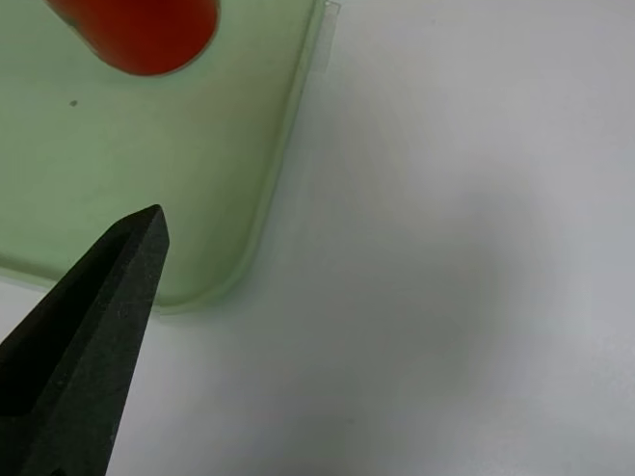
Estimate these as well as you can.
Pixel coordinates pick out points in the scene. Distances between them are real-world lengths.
straight-line distance the spot at pixel [136, 232] to the spot at pixel [129, 4] - 5 inches.
the spot at pixel [405, 297] z-depth - 9 inches.
the spot at pixel [268, 320] z distance from camera - 9 inches.
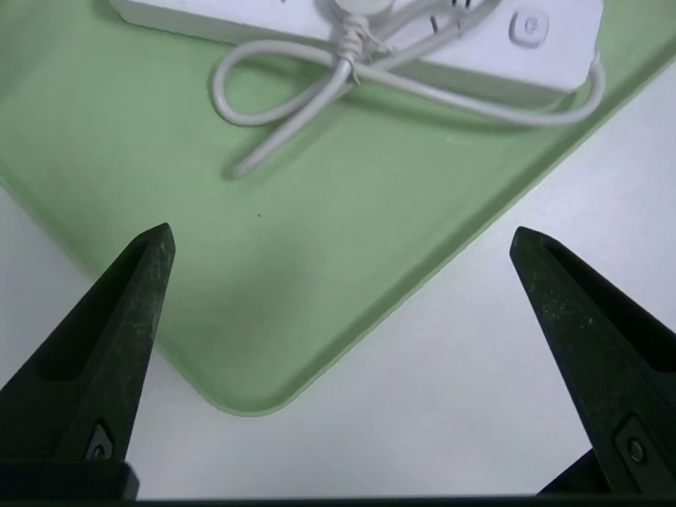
straight-line distance the spot at pixel [622, 48] to the spot at pixel [27, 296] - 14 inches.
the spot at pixel [172, 60] z-depth - 9 inches.
the spot at pixel [27, 296] z distance from camera - 10 inches.
